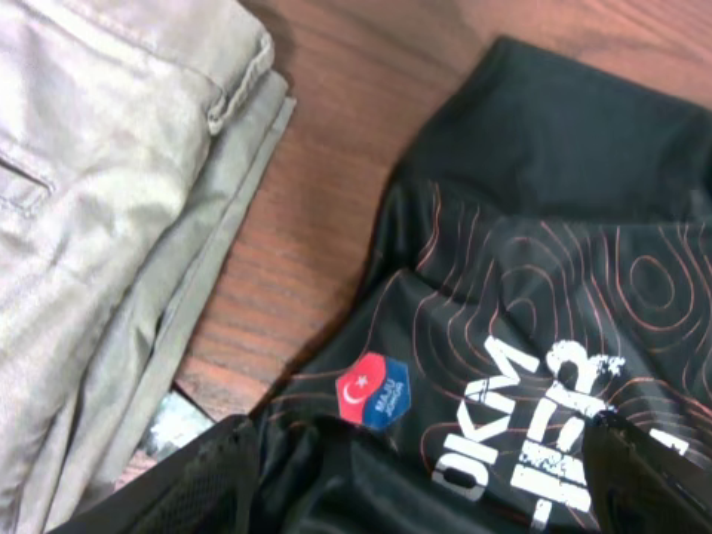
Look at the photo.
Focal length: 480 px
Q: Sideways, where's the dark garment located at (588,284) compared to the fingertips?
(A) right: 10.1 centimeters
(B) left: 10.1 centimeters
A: (A) right: 10.1 centimeters
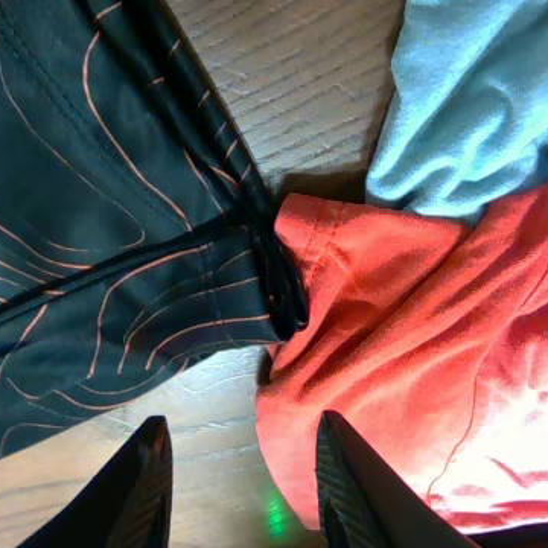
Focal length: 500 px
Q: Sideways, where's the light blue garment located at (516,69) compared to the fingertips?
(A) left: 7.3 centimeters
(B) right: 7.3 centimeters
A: (B) right: 7.3 centimeters
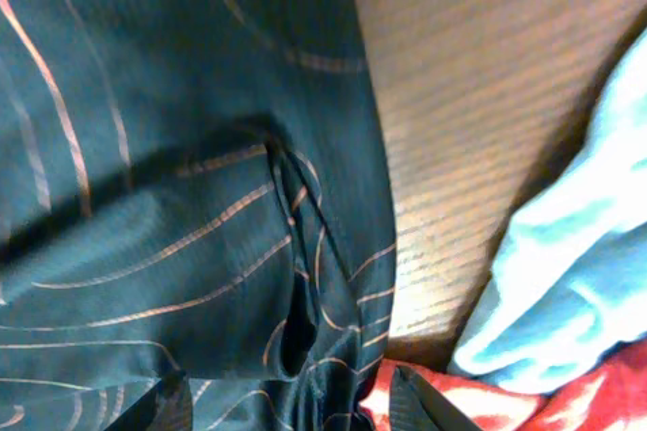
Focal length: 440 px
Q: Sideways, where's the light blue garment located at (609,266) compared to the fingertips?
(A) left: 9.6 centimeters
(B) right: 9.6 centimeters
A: (B) right: 9.6 centimeters
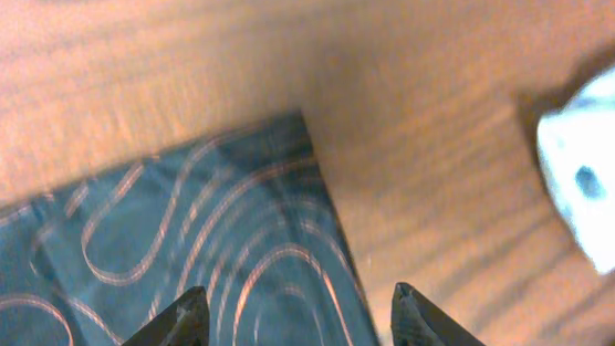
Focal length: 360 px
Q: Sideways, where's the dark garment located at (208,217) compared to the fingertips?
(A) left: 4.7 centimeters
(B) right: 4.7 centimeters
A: (A) left: 4.7 centimeters
